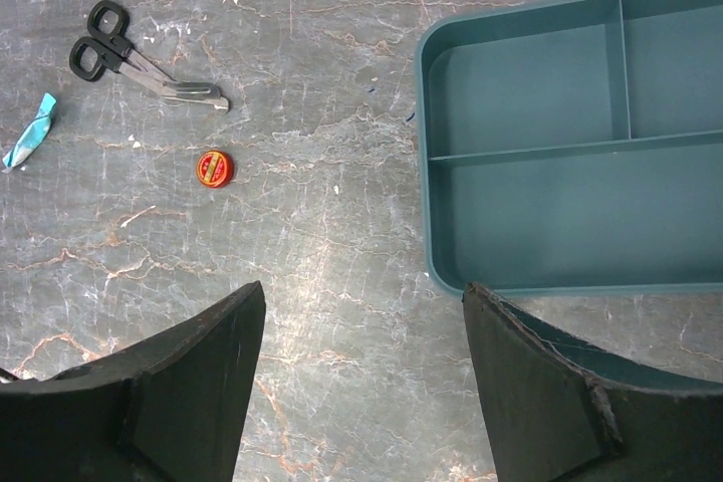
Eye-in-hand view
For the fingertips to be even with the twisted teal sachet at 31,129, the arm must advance 199 mm.
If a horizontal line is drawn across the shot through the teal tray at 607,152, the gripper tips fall below it.
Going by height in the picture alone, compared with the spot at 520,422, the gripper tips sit higher.
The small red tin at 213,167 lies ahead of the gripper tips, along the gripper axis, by 146 mm.
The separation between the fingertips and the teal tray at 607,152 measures 178 mm.
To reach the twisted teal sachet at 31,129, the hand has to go left.
